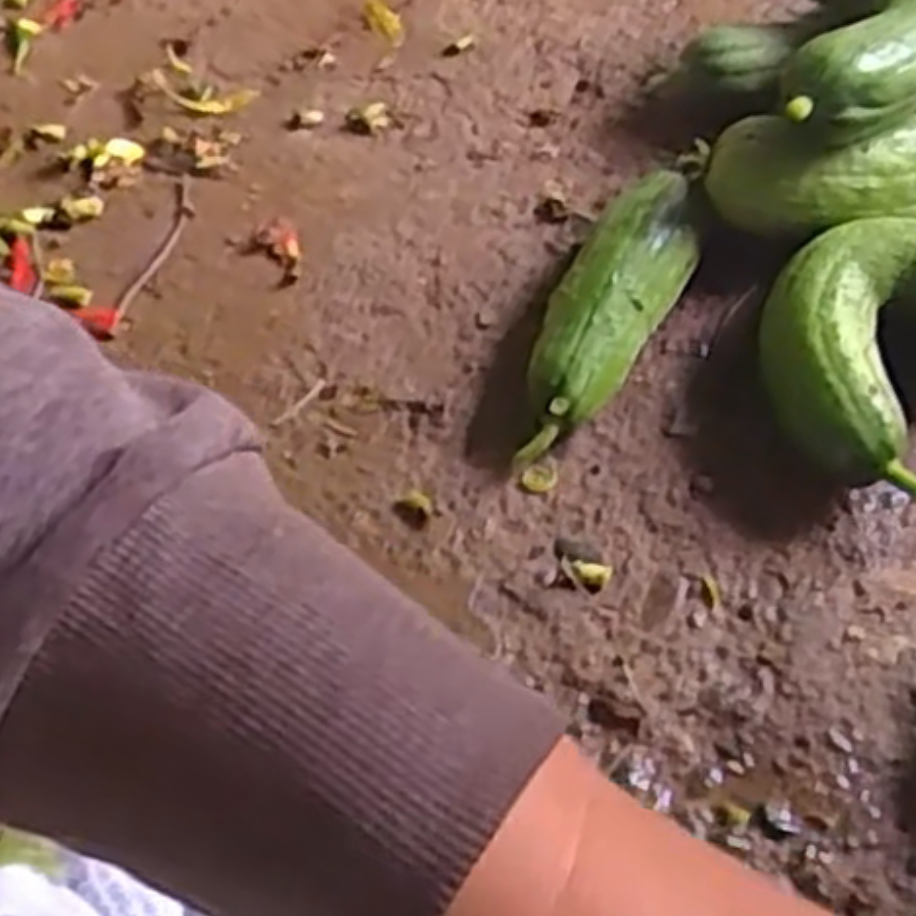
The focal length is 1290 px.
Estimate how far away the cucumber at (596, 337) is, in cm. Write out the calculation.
Edge pixels: (692, 180), (513, 458)
Real size ≈ 16.4 cm
Apparent size = √((692 − 513)² + (458 − 180)²) = 331 px
Depth = focal length × real size ÷ apparent size = 1290 × 16.4 ÷ 331 = 63.9 cm
